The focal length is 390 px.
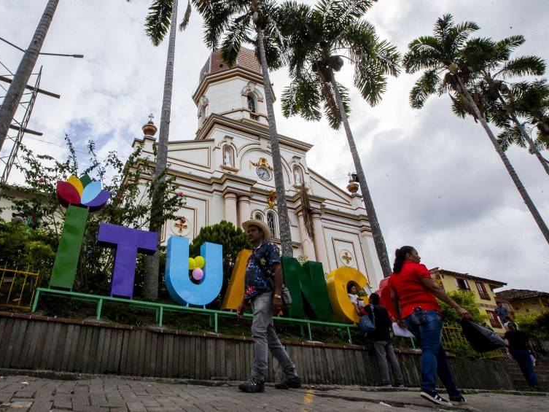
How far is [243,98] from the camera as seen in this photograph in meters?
27.8

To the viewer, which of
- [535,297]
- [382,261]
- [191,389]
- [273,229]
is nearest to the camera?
[191,389]

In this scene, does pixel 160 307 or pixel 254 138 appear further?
pixel 254 138

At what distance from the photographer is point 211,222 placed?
19069 mm

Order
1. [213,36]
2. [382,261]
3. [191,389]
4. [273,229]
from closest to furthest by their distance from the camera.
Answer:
1. [191,389]
2. [382,261]
3. [213,36]
4. [273,229]

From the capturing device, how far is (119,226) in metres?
7.41

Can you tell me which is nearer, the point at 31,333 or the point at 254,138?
the point at 31,333

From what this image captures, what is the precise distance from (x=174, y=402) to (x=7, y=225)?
8084mm

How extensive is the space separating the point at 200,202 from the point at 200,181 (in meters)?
1.26

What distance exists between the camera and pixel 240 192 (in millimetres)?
20042

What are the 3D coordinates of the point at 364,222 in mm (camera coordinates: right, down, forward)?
(5538, 983, 23828)

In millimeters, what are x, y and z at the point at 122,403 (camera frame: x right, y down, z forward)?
(-1099, 1425, 2800)

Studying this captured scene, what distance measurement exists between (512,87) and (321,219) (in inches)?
482

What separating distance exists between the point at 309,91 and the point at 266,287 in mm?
14164

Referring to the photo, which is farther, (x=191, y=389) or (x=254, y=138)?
(x=254, y=138)

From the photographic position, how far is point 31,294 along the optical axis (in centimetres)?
643

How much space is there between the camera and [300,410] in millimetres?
2897

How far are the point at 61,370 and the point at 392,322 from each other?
7243 millimetres

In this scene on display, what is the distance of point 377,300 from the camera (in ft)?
26.0

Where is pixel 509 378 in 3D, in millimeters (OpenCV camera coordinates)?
(5308, 3907, 8804)

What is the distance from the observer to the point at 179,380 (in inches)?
190

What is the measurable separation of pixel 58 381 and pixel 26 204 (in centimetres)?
506

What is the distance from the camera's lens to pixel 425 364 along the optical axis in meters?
3.97
